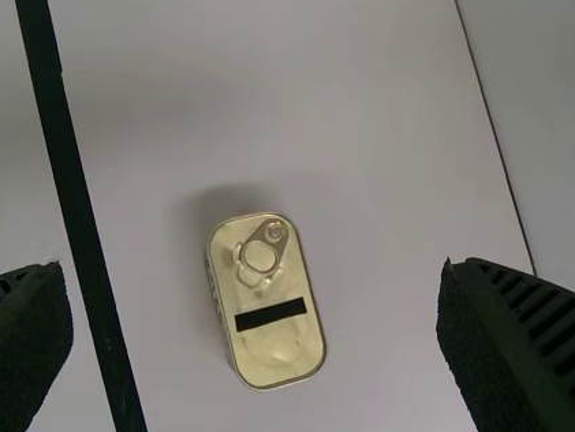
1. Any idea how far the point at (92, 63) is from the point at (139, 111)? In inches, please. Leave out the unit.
1.7
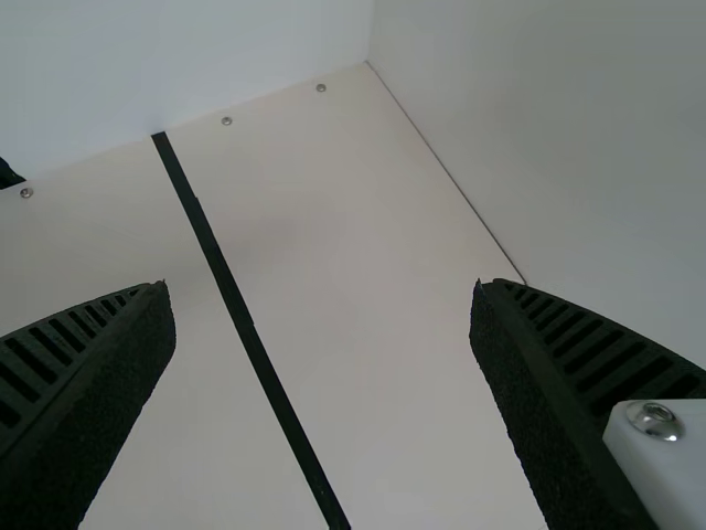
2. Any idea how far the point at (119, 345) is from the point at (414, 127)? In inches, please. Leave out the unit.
22.2
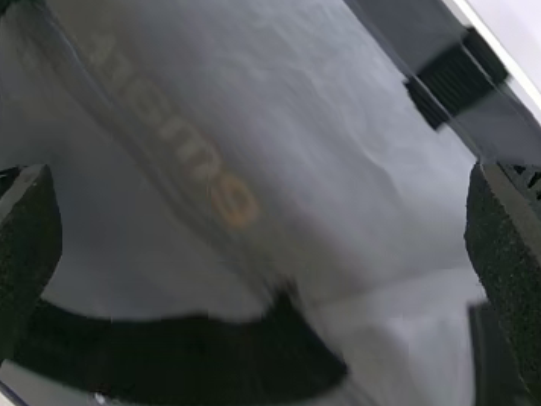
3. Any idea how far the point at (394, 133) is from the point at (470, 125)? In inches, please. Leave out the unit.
1.3
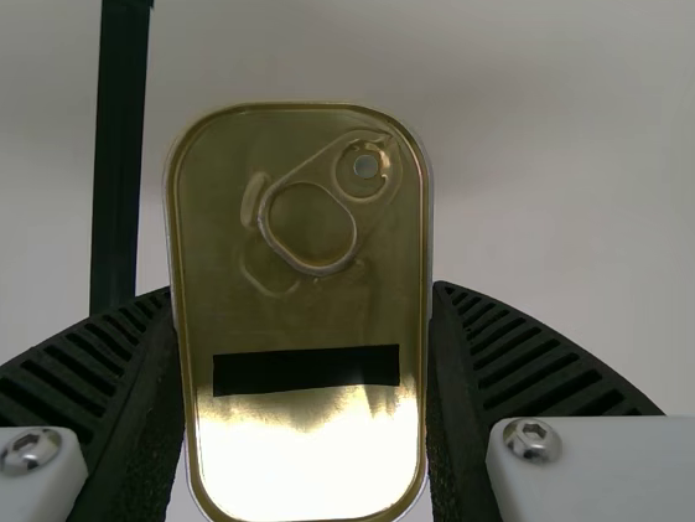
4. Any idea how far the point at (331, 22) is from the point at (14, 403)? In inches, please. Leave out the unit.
6.7
